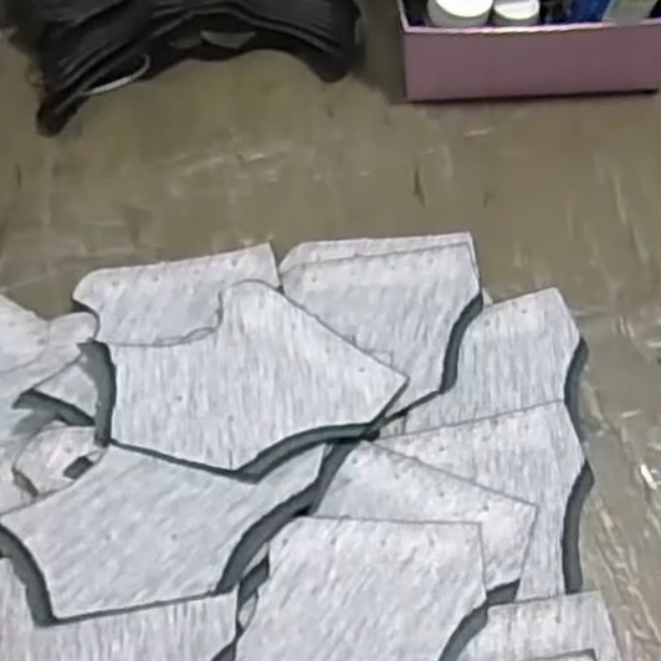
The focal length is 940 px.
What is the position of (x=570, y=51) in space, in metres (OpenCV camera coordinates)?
(0.149, -0.173, 0.565)

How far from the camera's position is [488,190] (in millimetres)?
541

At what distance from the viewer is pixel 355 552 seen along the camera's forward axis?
0.420 m

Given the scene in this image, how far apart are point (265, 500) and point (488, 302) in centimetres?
15.8

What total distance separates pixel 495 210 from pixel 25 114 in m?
0.299

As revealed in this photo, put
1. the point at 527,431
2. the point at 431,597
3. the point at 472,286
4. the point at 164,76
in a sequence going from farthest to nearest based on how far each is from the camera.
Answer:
the point at 164,76 > the point at 472,286 > the point at 527,431 > the point at 431,597

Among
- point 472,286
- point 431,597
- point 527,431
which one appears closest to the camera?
point 431,597

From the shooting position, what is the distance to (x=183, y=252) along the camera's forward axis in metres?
0.530

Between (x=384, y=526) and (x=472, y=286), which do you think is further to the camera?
(x=472, y=286)

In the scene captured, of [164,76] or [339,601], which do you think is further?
[164,76]

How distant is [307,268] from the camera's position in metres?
0.513

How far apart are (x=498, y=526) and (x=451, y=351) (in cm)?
9.2

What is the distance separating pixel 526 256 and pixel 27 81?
1.114 feet

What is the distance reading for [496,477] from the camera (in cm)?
44.0

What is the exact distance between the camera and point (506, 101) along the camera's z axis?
0.581 meters

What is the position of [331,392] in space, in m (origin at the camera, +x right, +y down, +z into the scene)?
(0.001, 0.029, 0.455)

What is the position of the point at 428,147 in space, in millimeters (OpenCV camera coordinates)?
(59, -111, 561)

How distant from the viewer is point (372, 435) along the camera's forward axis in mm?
450

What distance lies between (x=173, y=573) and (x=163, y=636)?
0.025 m

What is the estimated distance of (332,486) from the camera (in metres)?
0.436

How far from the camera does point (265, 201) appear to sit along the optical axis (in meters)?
0.545

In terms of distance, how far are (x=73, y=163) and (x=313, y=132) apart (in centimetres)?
14.4
